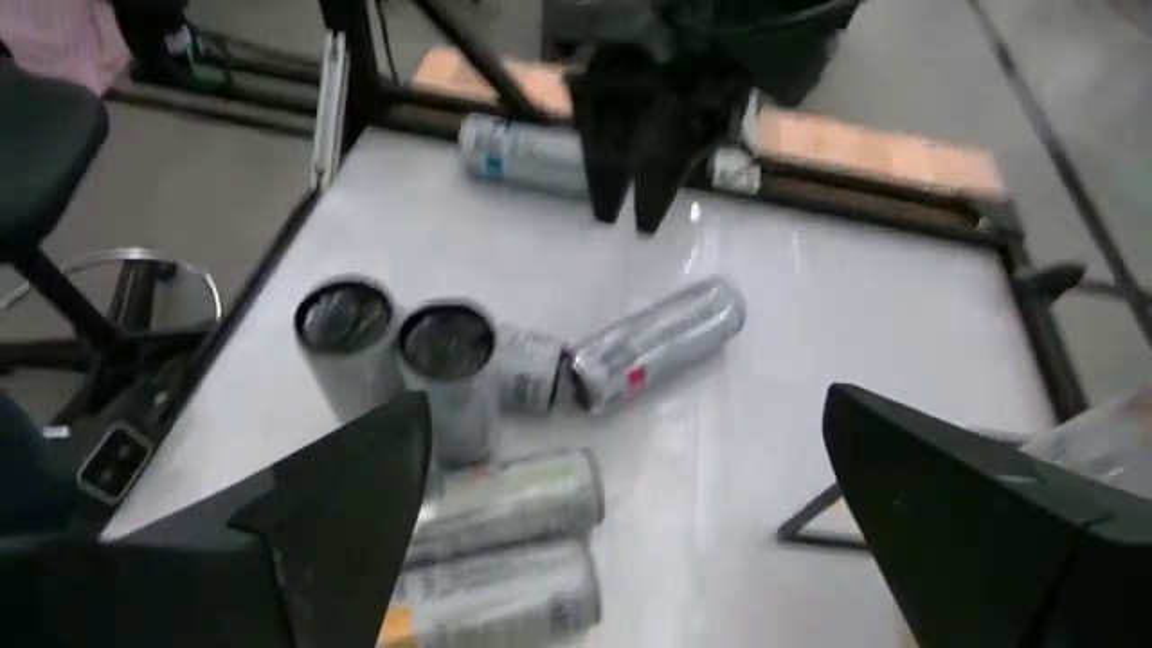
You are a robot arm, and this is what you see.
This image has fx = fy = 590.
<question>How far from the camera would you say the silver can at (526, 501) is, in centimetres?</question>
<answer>37.7 cm</answer>
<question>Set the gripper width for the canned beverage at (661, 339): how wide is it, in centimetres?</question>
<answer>5.7 cm</answer>
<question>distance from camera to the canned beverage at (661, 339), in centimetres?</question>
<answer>46.4 cm</answer>
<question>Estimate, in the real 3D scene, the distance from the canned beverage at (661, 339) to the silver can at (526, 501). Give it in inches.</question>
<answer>6.6 in</answer>
